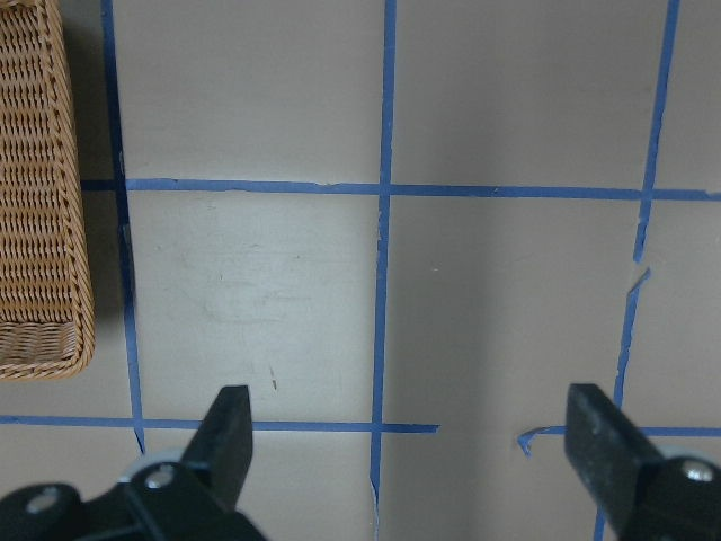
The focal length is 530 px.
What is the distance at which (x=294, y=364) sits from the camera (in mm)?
512

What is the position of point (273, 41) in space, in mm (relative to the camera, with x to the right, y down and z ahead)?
(-81, -192, 445)

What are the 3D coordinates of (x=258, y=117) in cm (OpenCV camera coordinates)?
(-9.7, -13.1, 45.9)

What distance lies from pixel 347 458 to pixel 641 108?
1.407ft

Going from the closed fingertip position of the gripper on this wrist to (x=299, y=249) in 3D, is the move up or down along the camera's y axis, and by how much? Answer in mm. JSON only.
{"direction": "up", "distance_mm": 56}

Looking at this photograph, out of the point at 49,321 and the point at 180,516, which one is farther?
the point at 49,321

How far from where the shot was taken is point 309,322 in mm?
502

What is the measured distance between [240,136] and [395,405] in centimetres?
29.3

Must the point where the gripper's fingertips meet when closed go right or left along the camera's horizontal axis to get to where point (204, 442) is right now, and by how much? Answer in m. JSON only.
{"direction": "left", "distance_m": 0.047}

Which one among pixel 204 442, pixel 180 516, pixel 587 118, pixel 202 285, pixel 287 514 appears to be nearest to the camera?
pixel 180 516

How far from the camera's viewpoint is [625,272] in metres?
0.49

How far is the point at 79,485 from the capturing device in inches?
21.27

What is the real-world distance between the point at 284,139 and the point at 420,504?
391mm

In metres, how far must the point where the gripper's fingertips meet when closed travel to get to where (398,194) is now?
0.33

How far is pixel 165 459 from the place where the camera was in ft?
1.75

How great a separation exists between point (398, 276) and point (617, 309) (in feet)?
0.70

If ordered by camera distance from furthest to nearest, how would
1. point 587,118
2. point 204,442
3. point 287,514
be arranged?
point 287,514
point 587,118
point 204,442

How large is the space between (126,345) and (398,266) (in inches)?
10.68

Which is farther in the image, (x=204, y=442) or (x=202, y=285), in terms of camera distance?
(x=202, y=285)

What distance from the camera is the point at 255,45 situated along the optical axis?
0.45 metres

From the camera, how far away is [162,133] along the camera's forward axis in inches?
18.16

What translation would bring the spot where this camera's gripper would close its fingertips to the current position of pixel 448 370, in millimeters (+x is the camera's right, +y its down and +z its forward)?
(66, 60, 355)

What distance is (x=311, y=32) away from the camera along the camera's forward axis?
44.3 centimetres

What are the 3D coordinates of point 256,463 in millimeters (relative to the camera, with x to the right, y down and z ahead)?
(-115, 199, 536)

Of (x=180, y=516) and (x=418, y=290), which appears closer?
(x=180, y=516)

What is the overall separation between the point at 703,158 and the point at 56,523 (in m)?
0.54

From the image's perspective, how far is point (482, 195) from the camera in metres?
0.48
